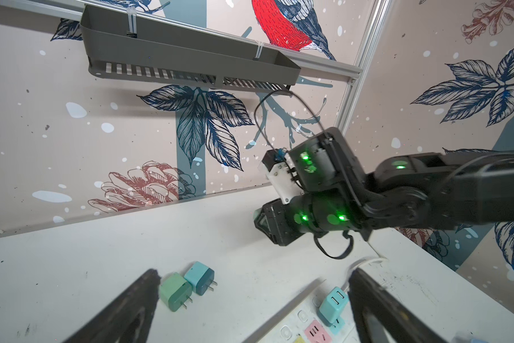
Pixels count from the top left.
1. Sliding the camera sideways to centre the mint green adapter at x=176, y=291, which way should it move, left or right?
Left.
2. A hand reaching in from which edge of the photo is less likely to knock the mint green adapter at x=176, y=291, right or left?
Right.
